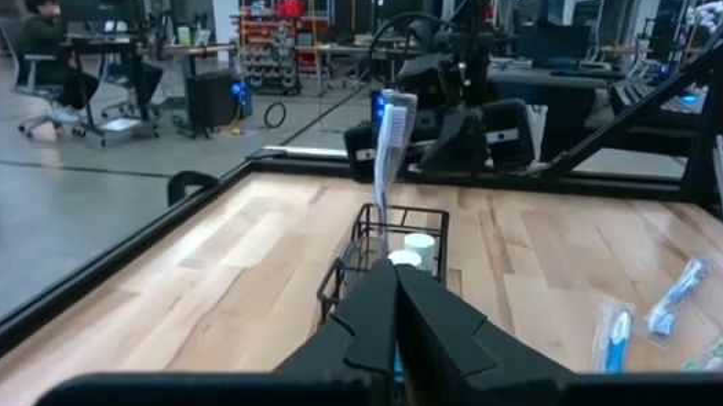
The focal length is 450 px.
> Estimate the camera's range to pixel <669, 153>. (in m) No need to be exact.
0.71
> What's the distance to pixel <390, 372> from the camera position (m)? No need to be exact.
0.06
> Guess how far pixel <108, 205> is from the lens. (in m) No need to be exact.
2.46
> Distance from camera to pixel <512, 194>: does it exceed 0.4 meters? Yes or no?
yes
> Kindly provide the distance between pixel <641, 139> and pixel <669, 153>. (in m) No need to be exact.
0.05
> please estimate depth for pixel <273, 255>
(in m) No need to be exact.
0.50
